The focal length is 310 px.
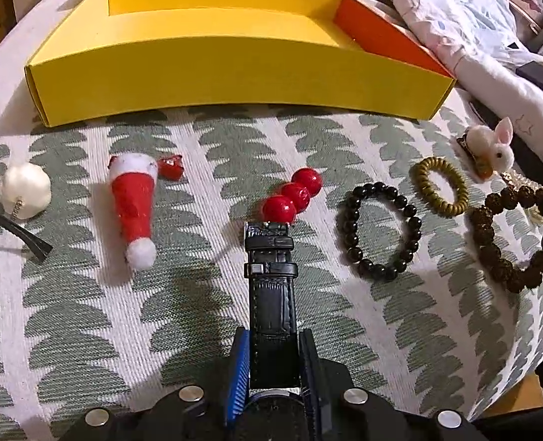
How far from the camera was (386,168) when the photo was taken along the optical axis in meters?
0.227

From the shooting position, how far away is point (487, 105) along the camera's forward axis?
0.375m

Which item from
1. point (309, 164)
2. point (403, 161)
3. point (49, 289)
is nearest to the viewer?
point (49, 289)

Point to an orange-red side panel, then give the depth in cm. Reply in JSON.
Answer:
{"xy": [386, 34], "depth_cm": 29.3}

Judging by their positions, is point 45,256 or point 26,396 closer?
point 26,396

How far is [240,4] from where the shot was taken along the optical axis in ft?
1.132

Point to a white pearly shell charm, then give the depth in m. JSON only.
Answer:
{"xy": [26, 186], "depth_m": 0.129}

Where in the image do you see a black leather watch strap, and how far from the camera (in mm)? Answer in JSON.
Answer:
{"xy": [270, 284], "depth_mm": 121}

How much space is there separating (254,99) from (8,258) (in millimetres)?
190

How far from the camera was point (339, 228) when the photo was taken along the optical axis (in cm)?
19.4

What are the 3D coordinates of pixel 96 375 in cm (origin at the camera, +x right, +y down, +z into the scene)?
(-7.9, 6.7, 10.9)

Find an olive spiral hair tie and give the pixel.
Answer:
[441,186]

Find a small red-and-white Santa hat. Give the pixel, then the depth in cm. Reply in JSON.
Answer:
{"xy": [132, 203], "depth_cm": 14.3}

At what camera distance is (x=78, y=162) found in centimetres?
17.3

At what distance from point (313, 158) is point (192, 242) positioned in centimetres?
10.5

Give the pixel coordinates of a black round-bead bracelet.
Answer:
(383,233)

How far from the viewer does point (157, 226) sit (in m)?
0.165

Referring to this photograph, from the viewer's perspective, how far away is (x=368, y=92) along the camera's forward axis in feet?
0.740

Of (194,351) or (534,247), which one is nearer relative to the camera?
(194,351)

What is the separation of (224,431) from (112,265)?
0.110m

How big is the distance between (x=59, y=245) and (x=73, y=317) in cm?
4.4

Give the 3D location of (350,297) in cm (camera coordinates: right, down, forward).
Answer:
(4.6, 4.4, 17.1)

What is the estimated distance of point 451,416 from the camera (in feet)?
0.195
